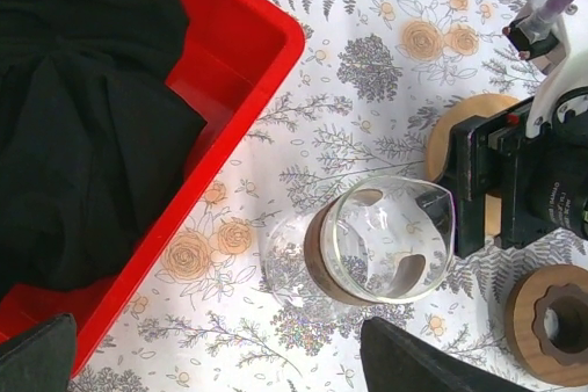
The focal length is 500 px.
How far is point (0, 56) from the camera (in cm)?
32.8
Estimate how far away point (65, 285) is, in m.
0.330
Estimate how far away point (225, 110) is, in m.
0.403
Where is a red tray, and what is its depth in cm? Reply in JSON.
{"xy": [246, 42], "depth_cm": 37.0}
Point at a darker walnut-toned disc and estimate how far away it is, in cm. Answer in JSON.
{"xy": [570, 360], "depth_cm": 39.6}
